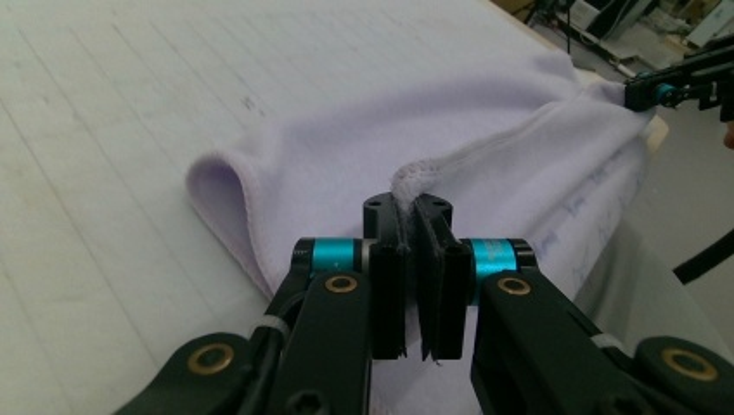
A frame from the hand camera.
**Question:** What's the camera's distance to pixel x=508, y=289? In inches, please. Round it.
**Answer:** 3

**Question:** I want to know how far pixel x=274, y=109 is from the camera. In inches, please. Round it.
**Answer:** 8

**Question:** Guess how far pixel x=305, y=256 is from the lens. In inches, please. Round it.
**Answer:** 3

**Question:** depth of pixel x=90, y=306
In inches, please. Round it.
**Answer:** 4

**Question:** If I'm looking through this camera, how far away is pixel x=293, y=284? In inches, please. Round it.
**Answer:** 3

